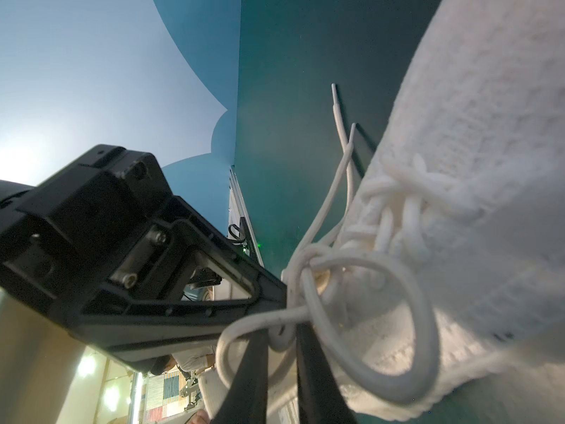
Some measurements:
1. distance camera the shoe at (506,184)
6.3 centimeters
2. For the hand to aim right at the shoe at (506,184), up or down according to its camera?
up
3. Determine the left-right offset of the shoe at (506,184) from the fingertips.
6.1 centimeters to the right
